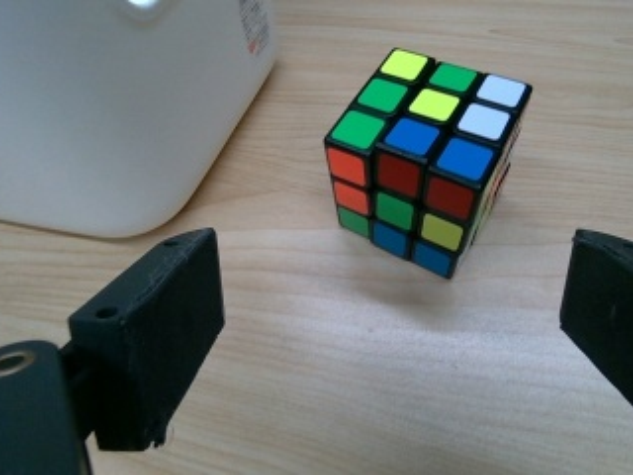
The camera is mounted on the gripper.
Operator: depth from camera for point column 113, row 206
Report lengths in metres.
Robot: ~0.177 metres
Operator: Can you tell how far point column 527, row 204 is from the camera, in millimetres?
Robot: ~186 millimetres
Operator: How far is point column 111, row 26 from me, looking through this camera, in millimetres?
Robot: ~140 millimetres
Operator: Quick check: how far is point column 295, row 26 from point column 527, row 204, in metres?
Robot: ~0.206 metres
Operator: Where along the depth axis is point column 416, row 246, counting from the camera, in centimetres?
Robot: ~16.5 centimetres
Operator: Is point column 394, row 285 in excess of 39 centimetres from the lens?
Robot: no
